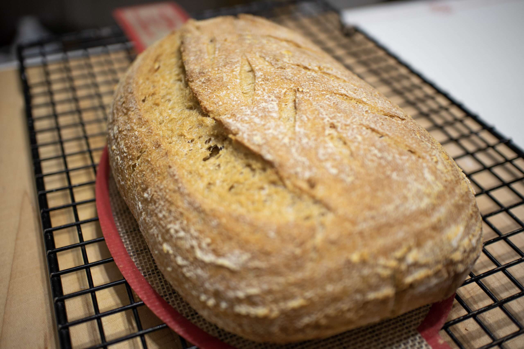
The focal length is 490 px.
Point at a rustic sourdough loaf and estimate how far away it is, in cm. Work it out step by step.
Pixel: (286, 185)
Opposite edges: (121, 80), (454, 290)
Span in pixels = sqrt((454 - 121)^2 + (290 - 80)^2) = 394 px
Physical span: about 19.0 cm
Depth = focal length * physical span / span in pixels = 490 * 19.0 / 394 = 23.6 cm
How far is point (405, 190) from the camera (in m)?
0.23
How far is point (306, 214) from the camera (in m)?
0.22
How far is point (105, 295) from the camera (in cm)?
27.5
